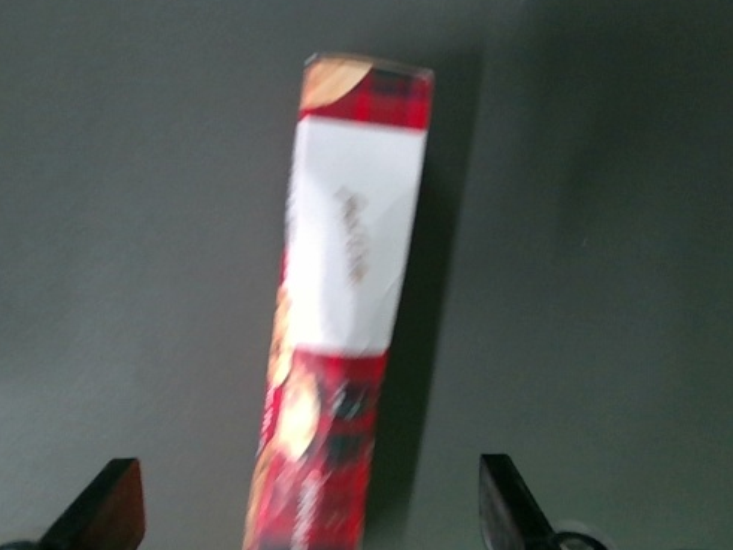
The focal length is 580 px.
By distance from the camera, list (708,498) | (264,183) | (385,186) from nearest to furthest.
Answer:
(385,186) < (264,183) < (708,498)

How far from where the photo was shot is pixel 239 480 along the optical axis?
0.275 metres

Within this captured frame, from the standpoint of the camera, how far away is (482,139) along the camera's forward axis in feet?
0.845

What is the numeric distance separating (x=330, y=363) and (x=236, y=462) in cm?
9.0

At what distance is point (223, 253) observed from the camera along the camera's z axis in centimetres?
25.8

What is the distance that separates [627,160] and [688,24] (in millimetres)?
63

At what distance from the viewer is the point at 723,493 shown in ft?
0.973

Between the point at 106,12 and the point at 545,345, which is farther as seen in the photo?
the point at 545,345

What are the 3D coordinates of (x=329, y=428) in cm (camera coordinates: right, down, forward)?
(-1.5, 5.9, 22.4)

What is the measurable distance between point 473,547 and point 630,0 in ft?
0.868

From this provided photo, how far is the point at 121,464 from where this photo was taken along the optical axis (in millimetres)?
140

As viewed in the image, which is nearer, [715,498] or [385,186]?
[385,186]

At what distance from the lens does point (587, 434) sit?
0.936ft

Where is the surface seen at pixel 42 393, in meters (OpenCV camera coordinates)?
(-0.149, 0.055, 0.261)

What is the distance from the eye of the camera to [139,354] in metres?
0.262

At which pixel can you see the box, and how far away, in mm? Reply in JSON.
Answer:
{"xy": [341, 399], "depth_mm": 223}

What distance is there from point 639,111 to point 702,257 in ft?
0.248

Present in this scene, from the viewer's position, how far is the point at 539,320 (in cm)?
27.4
